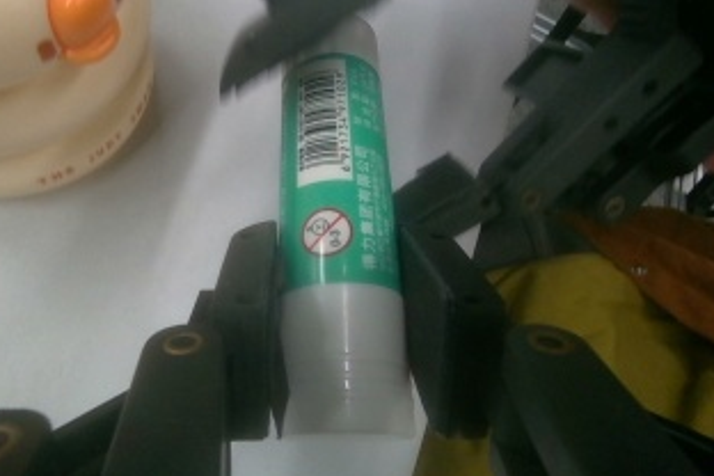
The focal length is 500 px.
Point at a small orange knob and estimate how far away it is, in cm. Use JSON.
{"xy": [83, 19], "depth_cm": 10.6}
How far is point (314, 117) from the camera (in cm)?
9.9
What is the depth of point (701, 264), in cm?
30.1
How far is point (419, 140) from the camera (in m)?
0.22
